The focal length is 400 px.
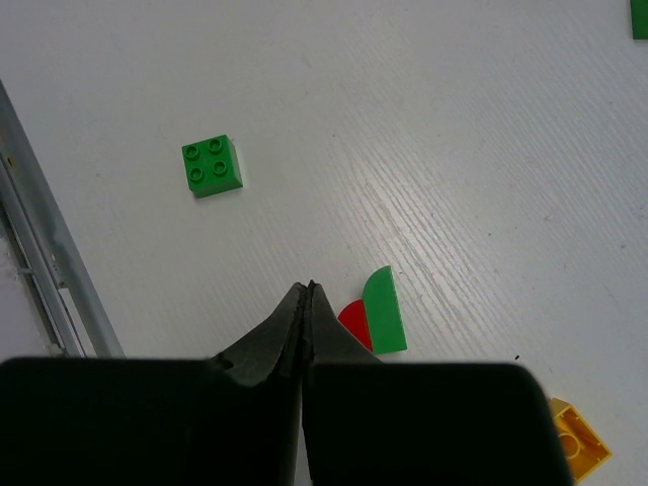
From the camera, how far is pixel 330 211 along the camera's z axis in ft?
0.875

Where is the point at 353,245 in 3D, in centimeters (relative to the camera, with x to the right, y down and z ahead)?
(1.9, -0.2, 26.1)

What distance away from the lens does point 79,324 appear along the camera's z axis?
0.886 feet

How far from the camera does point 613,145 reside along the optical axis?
0.258 meters

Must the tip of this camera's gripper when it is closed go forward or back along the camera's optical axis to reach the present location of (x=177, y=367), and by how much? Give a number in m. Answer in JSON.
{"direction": "back", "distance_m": 0.116}

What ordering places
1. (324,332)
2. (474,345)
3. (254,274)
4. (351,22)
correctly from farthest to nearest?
(351,22), (254,274), (474,345), (324,332)

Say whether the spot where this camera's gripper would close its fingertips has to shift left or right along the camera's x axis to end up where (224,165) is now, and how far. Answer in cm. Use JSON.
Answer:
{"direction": "left", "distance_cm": 5.9}

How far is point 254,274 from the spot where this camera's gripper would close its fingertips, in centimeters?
12.1

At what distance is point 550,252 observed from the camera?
0.818ft

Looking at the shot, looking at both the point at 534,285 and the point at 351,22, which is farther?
the point at 351,22

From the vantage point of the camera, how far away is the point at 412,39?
0.284 metres

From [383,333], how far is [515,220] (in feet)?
0.387

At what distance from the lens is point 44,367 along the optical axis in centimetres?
3.4

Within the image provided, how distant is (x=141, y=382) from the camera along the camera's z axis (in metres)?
0.033

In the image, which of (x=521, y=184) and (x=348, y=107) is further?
(x=348, y=107)

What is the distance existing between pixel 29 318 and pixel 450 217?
0.951 ft

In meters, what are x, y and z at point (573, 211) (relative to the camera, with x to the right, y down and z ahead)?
(0.160, -0.024, 0.253)

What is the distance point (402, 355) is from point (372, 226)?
0.085 meters

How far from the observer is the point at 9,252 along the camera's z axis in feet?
0.908

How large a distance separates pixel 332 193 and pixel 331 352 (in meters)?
0.194

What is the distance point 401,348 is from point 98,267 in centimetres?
21.2

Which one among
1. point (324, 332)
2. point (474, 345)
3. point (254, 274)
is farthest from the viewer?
point (254, 274)

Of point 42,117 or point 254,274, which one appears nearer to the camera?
point 254,274

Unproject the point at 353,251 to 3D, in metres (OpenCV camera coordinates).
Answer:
(0.019, 0.002, 0.260)

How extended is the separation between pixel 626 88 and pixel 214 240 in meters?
0.296

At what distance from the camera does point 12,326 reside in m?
0.266

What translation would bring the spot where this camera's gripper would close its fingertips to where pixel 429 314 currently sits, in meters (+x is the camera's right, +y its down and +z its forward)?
(0.073, 0.025, 0.100)
